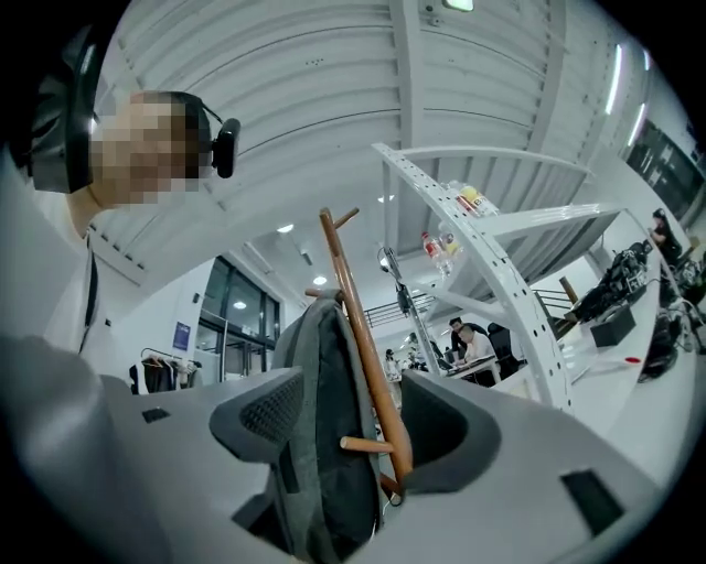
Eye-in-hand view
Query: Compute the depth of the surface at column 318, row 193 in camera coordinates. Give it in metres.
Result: about 1.290 metres
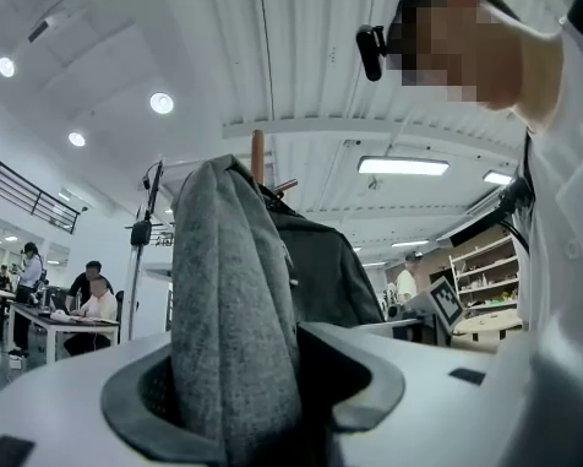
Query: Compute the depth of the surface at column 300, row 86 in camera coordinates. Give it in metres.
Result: about 1.231 metres
